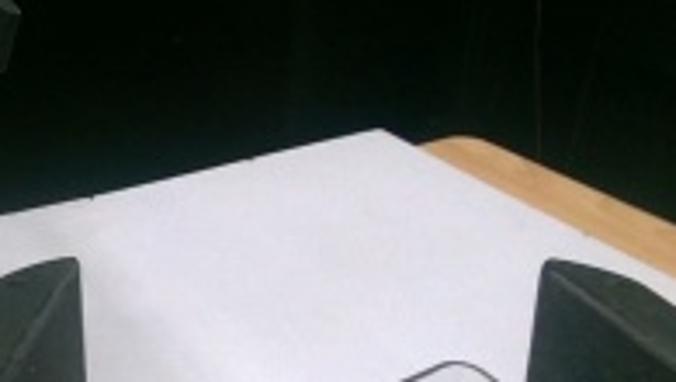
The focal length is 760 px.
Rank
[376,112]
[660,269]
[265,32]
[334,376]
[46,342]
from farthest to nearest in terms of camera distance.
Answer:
[376,112]
[265,32]
[660,269]
[334,376]
[46,342]

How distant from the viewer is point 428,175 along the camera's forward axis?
22.17 inches

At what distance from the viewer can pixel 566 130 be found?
1770mm

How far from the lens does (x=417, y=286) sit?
423 millimetres

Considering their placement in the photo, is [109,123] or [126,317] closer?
[126,317]

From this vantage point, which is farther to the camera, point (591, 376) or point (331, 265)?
point (331, 265)

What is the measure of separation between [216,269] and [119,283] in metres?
0.055

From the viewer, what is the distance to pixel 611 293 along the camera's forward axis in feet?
0.311

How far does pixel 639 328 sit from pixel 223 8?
110.8 cm

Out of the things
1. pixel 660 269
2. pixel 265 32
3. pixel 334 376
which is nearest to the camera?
pixel 334 376

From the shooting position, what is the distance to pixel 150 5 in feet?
3.459

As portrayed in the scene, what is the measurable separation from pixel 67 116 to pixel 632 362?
3.385ft

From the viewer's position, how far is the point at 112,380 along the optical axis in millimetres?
324

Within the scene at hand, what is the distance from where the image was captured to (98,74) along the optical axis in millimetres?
1035

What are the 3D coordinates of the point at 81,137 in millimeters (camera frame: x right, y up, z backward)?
(-366, 78, -1047)

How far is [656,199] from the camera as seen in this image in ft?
5.664

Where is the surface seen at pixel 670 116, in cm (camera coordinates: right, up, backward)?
(66.7, 14.6, -167.2)

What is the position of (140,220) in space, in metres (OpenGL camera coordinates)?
(-0.124, -0.018, -0.460)

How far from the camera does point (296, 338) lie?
36.7 cm

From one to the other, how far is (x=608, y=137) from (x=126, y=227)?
1474 millimetres

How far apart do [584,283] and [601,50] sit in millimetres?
1725

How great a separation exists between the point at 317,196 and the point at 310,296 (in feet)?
0.407

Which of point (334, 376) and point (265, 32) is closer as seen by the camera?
point (334, 376)
